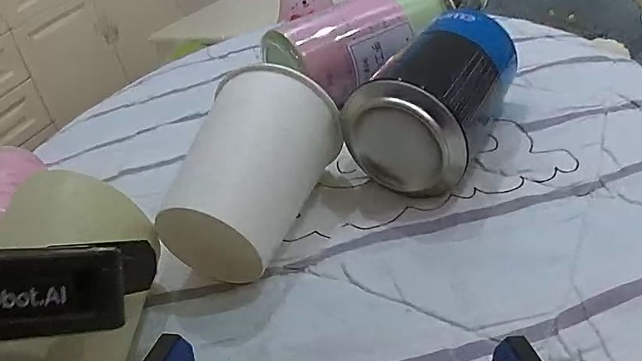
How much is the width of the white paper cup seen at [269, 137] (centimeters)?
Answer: About 5.6 centimeters across.
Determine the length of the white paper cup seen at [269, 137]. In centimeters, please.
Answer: It's 10.2 centimeters long.
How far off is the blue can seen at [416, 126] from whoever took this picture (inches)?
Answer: 7.9 inches or so.
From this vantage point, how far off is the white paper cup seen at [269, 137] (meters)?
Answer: It's 0.204 meters away.
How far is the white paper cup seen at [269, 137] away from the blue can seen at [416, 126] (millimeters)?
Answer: It's about 63 millimeters.
